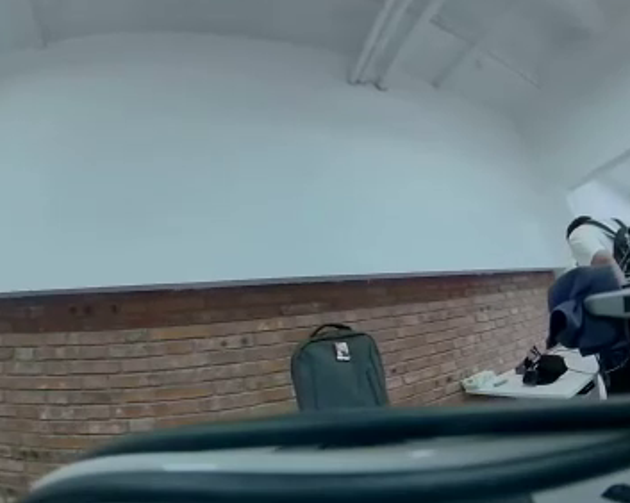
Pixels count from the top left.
**Question:** What distance is the backpack @ (339, 370) from the camera at? Answer in cm. No need to be exact. Reply in plain English.
**Answer:** The camera is 74 centimeters from the backpack @ (339, 370).

**Question:** I need to know: is the surface at (470, 293) over 200 centimeters from the camera? Return a boolean.
**Answer:** False

**Question:** If you measured from the camera, would the surface at (215, 81) or the surface at (238, 223) be closer? Reply in plain English.
**Answer:** the surface at (238, 223)

**Question:** Tell me whether the surface at (373, 302) is closer to the camera than the surface at (134, 254). Return a boolean.
**Answer:** False

**Question:** Estimate how far from the lens the surface at (286, 345) is. Answer in cm. No need to be exact. Reply in plain English.
**Answer:** 108 centimeters from the camera.

